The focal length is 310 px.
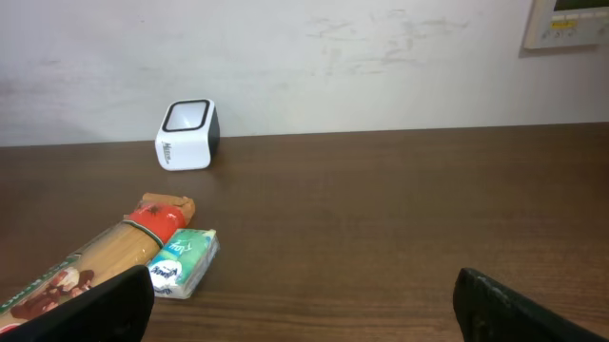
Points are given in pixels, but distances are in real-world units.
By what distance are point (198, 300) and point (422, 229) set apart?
256 millimetres

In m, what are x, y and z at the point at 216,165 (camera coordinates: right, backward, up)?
(-0.150, -0.544, 0.007)

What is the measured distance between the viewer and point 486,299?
7.8cm

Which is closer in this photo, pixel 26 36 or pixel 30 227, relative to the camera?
pixel 30 227

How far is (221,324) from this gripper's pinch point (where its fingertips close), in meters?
0.22

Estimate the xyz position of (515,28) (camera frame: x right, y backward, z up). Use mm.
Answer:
(359, -514, 238)

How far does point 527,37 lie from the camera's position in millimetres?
518

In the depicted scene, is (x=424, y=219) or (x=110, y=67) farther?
(x=110, y=67)

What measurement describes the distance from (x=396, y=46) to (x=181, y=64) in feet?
1.31

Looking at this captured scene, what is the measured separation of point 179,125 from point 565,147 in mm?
652

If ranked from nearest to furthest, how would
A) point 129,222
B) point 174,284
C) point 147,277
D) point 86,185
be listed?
1. point 147,277
2. point 174,284
3. point 129,222
4. point 86,185

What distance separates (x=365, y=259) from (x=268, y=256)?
10.5 centimetres

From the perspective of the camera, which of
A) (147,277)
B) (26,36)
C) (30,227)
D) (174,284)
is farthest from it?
(26,36)

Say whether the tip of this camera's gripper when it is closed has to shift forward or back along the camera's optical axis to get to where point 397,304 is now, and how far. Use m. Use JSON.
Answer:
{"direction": "forward", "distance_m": 0.184}

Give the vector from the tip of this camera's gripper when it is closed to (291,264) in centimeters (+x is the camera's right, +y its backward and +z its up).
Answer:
(-1.1, -23.6, -6.7)

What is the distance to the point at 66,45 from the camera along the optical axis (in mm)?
583

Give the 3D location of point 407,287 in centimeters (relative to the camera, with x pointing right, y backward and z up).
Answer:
(10.1, -29.3, -11.2)

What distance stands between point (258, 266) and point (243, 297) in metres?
0.04

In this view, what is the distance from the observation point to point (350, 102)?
0.60 m

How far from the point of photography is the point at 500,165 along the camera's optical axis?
18.59 inches

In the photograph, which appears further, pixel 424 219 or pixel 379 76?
pixel 379 76

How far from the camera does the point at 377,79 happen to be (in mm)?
573

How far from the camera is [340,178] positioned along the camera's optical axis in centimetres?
47.7

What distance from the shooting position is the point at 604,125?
0.57 metres

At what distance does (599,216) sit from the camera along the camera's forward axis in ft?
1.18

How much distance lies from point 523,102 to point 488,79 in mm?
86

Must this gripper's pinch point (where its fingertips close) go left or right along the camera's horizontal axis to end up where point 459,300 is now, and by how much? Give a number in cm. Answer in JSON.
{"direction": "right", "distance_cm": 4.8}
